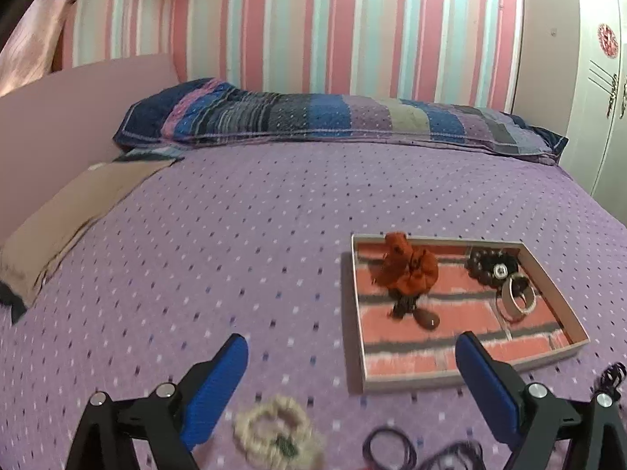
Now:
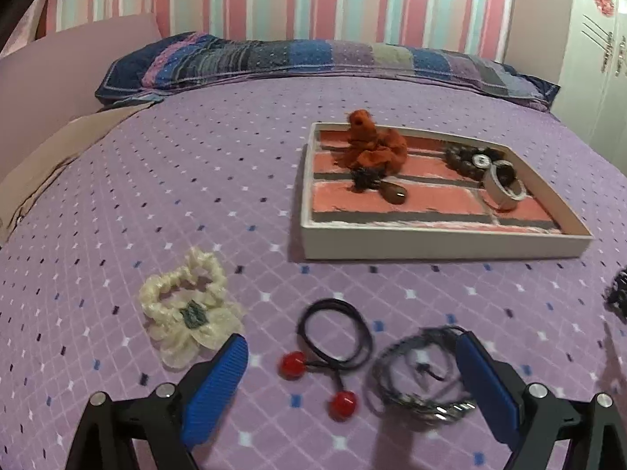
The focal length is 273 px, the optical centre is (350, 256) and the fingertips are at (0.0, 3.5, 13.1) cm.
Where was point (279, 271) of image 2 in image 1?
[344, 403]
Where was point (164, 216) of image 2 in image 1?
[223, 337]
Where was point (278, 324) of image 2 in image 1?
[349, 446]
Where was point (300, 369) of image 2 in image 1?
out of view
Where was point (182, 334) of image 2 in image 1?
[282, 464]
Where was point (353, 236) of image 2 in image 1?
[401, 383]
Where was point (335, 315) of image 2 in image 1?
[390, 436]
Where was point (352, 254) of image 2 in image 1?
[398, 387]
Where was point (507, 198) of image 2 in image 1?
[520, 313]
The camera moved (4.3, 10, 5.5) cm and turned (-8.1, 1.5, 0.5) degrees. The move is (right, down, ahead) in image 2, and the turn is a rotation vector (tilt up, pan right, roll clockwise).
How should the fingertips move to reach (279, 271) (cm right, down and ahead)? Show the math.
In image 1: (344, 403)
Lens distortion: too large to triangulate
Depth by eye ≈ 20.8 cm
Right of the camera = (x − centre x) × depth ÷ focal length = (279 − 350) × 20.8 ÷ 273 = -5.4 cm
Down from the camera = (y − centre y) × depth ÷ focal length = (271 − 256) × 20.8 ÷ 273 = 1.1 cm
Offset = (right, down, depth) − fingertips = (-5.4, 1.1, 20.8) − (0.0, 3.5, 13.1) = (-5.4, -2.4, 7.7) cm
Between the fingers? no
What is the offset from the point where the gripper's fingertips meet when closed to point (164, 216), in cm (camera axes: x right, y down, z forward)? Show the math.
In image 1: (223, 337)
Lens distortion: too large to triangulate
Depth by eye ≈ 24.7 cm
Right of the camera ≈ -20.4 cm
Down from the camera ≈ -4.4 cm
Offset = (right, down, depth) − fingertips = (-20.4, -4.4, 24.7) − (0.0, 3.5, 13.1) = (-20.4, -7.9, 11.6) cm
Between the fingers? no
